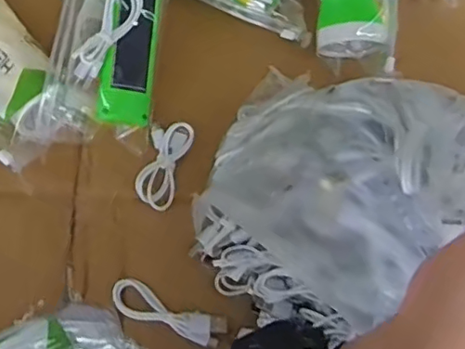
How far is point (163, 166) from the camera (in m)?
0.446
